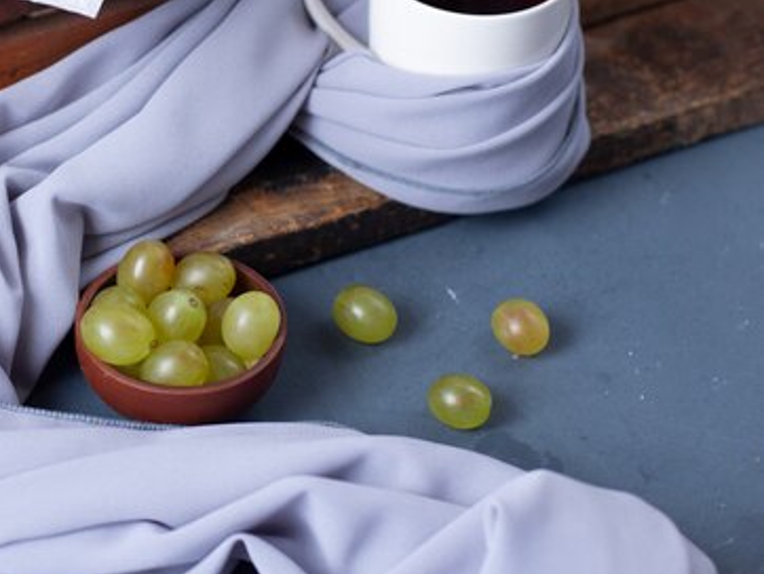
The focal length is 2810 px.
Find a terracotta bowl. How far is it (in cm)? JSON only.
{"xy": [182, 397], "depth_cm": 104.3}
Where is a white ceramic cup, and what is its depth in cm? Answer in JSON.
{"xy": [440, 26], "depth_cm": 112.4}
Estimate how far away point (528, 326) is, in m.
1.103
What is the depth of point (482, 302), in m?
1.142
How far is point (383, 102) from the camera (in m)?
1.144
